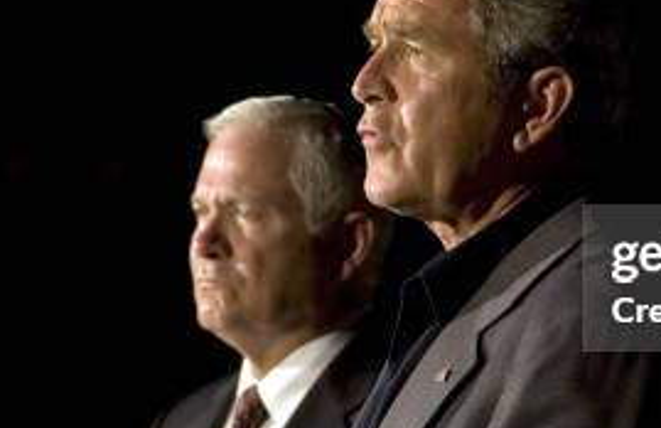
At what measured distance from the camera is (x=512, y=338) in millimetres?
4544

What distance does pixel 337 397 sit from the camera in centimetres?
647

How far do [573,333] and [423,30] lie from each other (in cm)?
86

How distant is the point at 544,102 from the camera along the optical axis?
5.04 meters

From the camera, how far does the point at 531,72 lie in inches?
199

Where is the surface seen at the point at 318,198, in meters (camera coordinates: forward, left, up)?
(7.10, 0.02, 0.03)

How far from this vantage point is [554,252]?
4754 mm

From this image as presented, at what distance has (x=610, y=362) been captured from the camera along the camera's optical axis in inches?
171

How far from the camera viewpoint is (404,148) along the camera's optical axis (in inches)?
199

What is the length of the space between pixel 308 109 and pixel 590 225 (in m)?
2.42

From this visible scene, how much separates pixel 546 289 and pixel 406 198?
506mm

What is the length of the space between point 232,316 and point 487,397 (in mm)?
2457

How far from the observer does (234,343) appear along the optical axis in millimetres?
6946

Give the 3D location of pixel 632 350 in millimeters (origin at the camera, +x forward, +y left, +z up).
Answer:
(4380, -346, -156)

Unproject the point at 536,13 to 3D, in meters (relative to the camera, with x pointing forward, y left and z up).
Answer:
(5.09, -0.28, 0.27)

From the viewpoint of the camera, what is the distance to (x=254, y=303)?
6.91 meters
